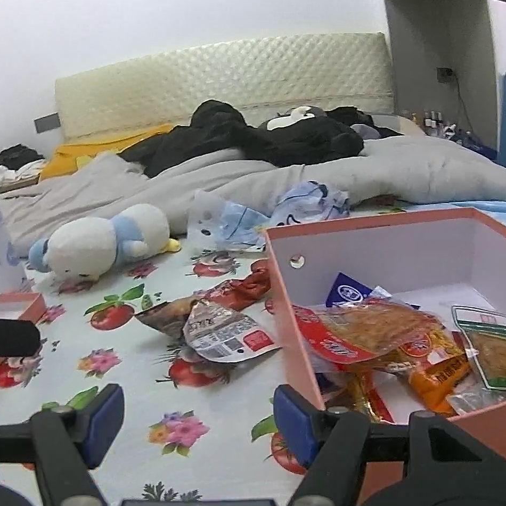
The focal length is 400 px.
> If the packets at pixel 219,324 tows the orange packet at pixel 383,331 behind it, which way is the pair heading in the image, right or left?
Left.
> Putting the orange packet at pixel 383,331 and the packets at pixel 219,324 in a lunchbox without changing their sideways order in the image, on which side does the orange packet at pixel 383,331 end up: right or left?
Right.
